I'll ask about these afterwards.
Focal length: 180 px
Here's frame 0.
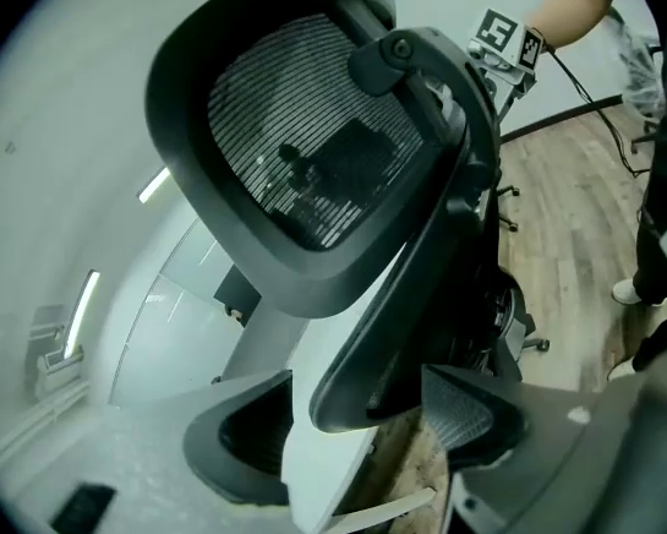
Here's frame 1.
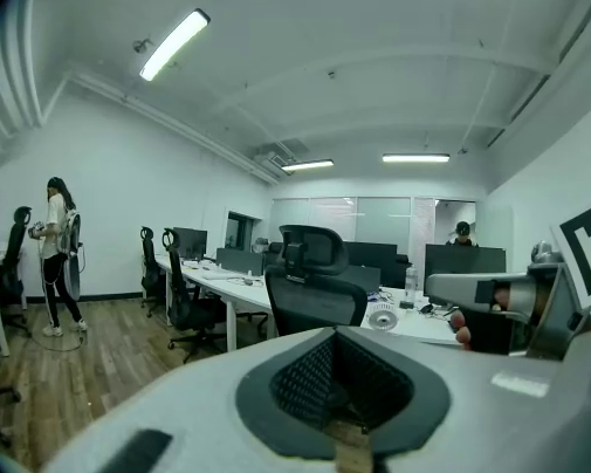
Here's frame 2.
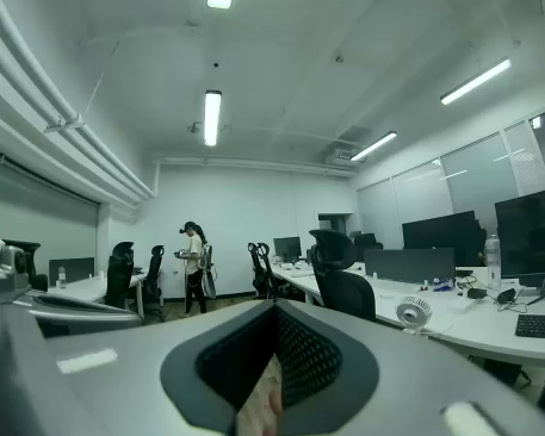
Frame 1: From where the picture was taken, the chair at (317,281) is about 0.62 m away.
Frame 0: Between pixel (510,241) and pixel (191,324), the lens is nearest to pixel (510,241).
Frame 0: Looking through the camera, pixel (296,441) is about 0.45 m away.
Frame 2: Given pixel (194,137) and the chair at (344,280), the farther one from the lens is pixel (194,137).
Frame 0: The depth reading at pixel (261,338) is 0.78 m.
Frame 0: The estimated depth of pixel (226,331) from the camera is 2.50 m.
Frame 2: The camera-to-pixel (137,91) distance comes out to 1.98 m.
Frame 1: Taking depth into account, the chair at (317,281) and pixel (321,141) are 3.97 m apart.
